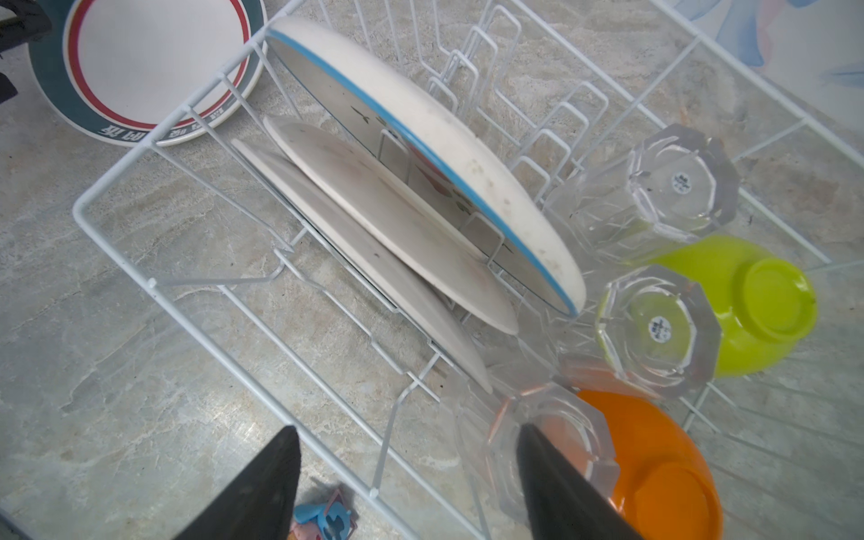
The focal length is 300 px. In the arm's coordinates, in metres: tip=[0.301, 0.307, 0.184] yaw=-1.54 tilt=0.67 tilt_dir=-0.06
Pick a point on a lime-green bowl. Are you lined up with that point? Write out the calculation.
Lime-green bowl: at (757, 304)
Where the gripper would land if it went straight down: (391, 376)
Offset right in the picture ≈ 0.241 m
Offset up in the picture ≈ 0.050 m
Picture right, in the arm's axes = (cos(yaw), sin(yaw)) = (cos(-1.54), sin(-1.54)) = (0.031, -1.000)
Picture up, in the arm's axes = (-sin(yaw), cos(yaw)) = (1.000, 0.031)
Move = offset right · picture right + offset up · picture up = 0.241 · (0.031, -1.000) + 0.050 · (1.000, 0.031) = (0.057, -0.239) m
New position = tip + move = (0.301, 0.307) + (0.057, -0.239) = (0.358, 0.068) m
Length of the move = √(0.057² + (-0.239)²) = 0.246 m
Lined up (within 0.02 m)? 0.246 ≥ 0.02, so no
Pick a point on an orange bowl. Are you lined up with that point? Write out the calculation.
Orange bowl: at (664, 467)
Where the gripper would land if it went straight down: (391, 376)
Offset right in the picture ≈ 0.163 m
Offset up in the picture ≈ -0.042 m
Picture right, in the arm's axes = (cos(yaw), sin(yaw)) = (cos(-1.54), sin(-1.54)) = (0.031, -1.000)
Picture up, in the arm's axes = (-sin(yaw), cos(yaw)) = (1.000, 0.031)
Move = offset right · picture right + offset up · picture up = 0.163 · (0.031, -1.000) + (-0.042) · (1.000, 0.031) = (-0.037, -0.164) m
New position = tip + move = (0.301, 0.307) + (-0.037, -0.164) = (0.264, 0.143) m
Length of the move = √((-0.037)² + (-0.164)²) = 0.168 m
Lined up (within 0.02 m)? 0.168 ≥ 0.02, so no
